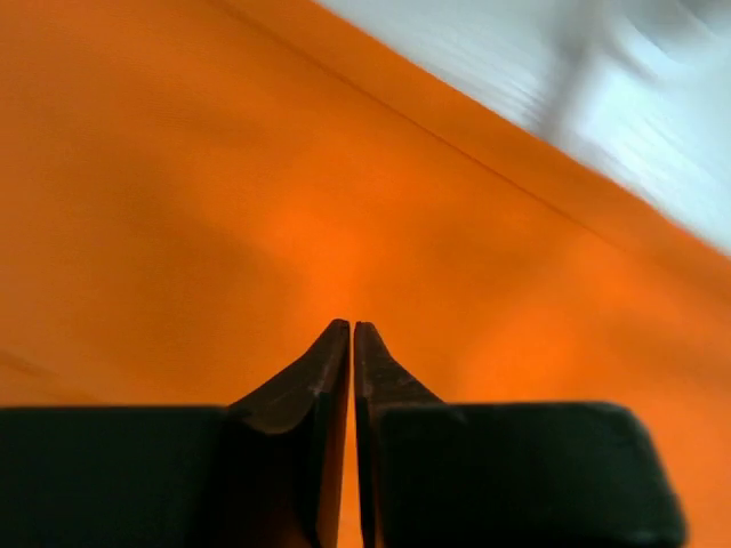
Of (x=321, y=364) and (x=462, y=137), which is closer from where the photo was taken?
(x=321, y=364)

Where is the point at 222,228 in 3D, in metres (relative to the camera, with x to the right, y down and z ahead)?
(-0.073, -0.026, 0.221)

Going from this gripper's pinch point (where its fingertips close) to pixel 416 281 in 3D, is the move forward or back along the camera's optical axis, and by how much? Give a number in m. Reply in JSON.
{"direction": "forward", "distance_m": 0.076}

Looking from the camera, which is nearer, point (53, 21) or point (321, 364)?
point (321, 364)

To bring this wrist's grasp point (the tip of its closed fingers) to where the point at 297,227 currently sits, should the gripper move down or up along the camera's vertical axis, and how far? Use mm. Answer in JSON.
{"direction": "up", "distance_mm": 42}

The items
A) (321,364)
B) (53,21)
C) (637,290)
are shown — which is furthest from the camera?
(637,290)

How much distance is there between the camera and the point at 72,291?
0.231 meters

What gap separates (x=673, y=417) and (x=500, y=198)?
170mm

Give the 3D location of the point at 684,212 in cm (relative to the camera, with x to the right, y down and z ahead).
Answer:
(16.3, -3.5, 22.8)

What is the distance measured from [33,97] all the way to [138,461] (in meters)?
0.240

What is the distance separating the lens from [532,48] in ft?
0.671

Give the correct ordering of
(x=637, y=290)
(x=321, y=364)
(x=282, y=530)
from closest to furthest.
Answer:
1. (x=282, y=530)
2. (x=321, y=364)
3. (x=637, y=290)

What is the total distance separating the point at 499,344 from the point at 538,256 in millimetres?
50

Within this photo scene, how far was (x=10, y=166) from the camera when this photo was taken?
0.693 feet

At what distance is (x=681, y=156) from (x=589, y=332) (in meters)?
0.099

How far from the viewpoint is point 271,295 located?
23.0 cm

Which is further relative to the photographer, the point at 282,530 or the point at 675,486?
the point at 675,486

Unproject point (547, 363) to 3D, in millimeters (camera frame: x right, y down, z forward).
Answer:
(97, 45, 241)

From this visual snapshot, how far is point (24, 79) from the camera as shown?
201mm

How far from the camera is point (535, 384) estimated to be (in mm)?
243

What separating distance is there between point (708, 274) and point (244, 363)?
25.3 cm

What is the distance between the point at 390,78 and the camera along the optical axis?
20.2 cm

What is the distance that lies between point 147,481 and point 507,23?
229 millimetres

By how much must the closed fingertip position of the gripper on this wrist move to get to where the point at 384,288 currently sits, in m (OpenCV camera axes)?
(0.014, -0.012, 0.077)

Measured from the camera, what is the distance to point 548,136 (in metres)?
0.214

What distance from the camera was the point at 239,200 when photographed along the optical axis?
0.218m

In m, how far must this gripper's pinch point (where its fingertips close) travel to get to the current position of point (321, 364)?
0.048
